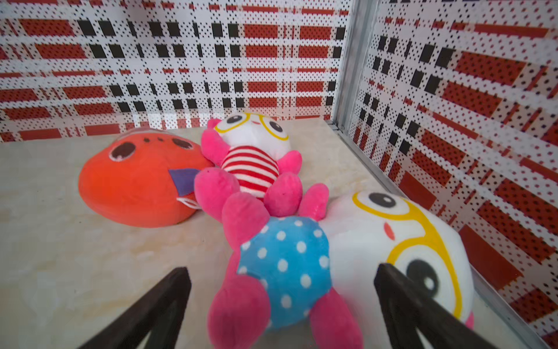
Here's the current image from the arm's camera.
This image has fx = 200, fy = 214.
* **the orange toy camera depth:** 18 cm
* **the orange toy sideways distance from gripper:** 14 cm to the left
